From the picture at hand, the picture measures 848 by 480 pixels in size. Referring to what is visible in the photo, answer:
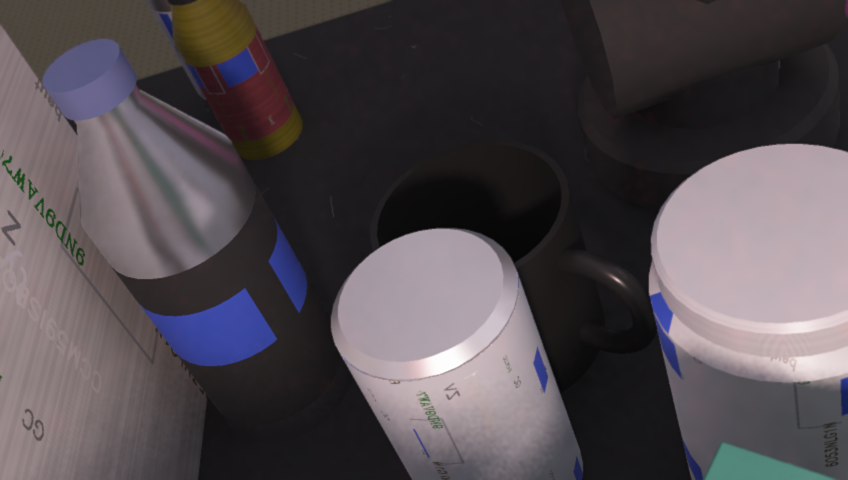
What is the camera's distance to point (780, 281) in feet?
0.977

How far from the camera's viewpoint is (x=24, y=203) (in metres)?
0.398

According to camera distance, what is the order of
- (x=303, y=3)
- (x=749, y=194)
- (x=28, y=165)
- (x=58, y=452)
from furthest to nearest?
1. (x=303, y=3)
2. (x=28, y=165)
3. (x=58, y=452)
4. (x=749, y=194)

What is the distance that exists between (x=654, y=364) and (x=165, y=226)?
213 millimetres

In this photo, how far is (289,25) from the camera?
2270 millimetres

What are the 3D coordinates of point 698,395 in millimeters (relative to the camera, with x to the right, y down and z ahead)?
(85, 48, 328)

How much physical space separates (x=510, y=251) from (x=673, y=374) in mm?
175

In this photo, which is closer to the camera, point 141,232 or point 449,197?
point 141,232

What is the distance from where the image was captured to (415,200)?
1.538 ft

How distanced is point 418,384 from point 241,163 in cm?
13.4

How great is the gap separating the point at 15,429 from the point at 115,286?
107 millimetres

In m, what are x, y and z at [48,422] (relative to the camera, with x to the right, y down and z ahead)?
(-0.134, 0.065, 0.377)

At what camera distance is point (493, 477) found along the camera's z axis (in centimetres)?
37.6

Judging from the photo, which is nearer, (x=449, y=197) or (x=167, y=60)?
(x=449, y=197)

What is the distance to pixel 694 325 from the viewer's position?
307 mm

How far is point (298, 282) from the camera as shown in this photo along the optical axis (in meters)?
0.455

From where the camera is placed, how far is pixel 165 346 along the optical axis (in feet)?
1.598
